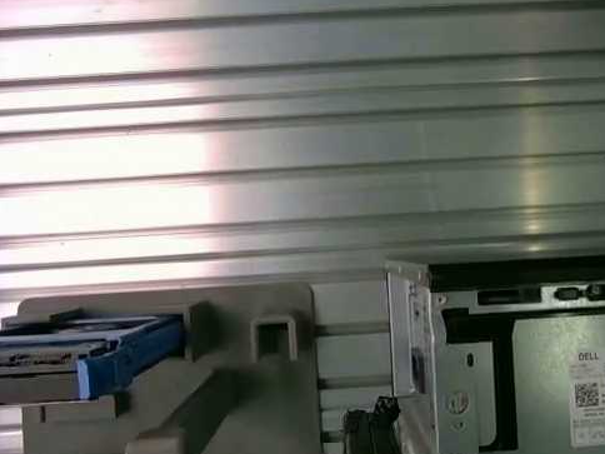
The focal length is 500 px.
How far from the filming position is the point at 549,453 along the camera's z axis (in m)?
0.203

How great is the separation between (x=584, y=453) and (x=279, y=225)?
24.3cm

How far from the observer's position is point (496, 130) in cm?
36.9

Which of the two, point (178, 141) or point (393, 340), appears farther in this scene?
point (178, 141)

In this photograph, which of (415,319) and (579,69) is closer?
(415,319)

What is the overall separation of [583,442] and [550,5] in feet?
1.052

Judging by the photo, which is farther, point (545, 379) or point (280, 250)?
point (280, 250)

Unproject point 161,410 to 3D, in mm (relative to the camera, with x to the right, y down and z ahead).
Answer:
(-102, 134, 365)

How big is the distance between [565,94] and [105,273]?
37.7cm

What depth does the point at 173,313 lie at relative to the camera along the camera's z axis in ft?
1.105

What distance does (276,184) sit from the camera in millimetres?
377

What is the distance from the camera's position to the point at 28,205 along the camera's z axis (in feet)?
1.278

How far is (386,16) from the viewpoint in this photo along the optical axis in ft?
1.236

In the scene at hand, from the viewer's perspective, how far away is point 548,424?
20.4 cm

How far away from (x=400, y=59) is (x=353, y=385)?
0.250m

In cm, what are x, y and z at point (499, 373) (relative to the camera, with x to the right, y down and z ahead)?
(8.1, 6.0, 19.6)

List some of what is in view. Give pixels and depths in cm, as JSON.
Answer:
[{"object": "disk", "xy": [59, 357], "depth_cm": 22.5}]

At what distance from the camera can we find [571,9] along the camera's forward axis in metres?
0.368
